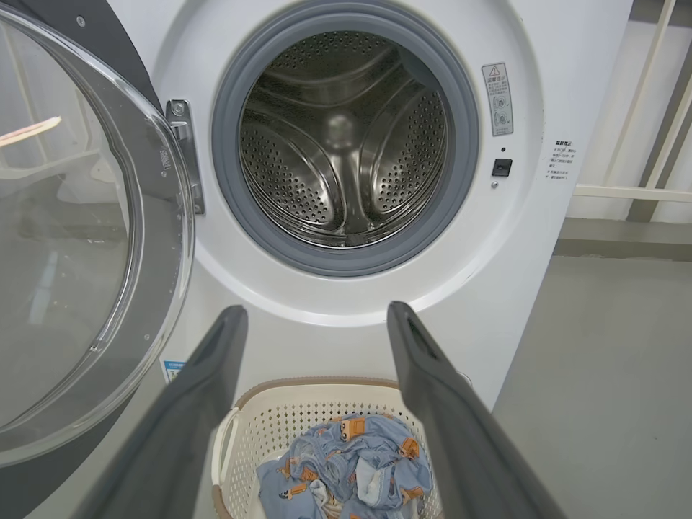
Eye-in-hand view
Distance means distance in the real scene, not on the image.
Q: Distance between the point at 233,204 and the point at 308,125 please
A: 30.4 cm
Q: Could you estimate how much farther the point at 668,263 is from the camera than the point at 535,290?
A: 79.2 cm
Q: I want to know how far the point at 233,204 is from the camera.
A: 44.7 cm
Q: how much farther is the point at 308,125 compared to the point at 488,276
A: 17.6 cm
